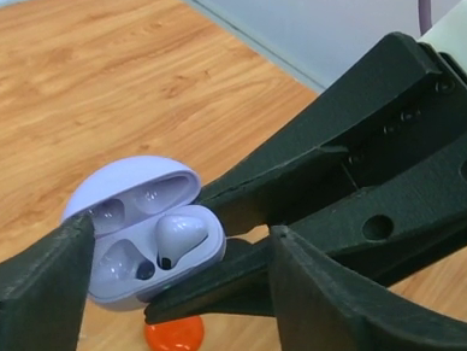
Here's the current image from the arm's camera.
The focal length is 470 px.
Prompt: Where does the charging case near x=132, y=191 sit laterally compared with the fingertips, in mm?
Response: 14 mm to the left.

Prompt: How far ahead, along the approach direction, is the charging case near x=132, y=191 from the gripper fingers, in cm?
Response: 0.8 cm.

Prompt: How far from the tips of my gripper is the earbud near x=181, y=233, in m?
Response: 0.004 m.

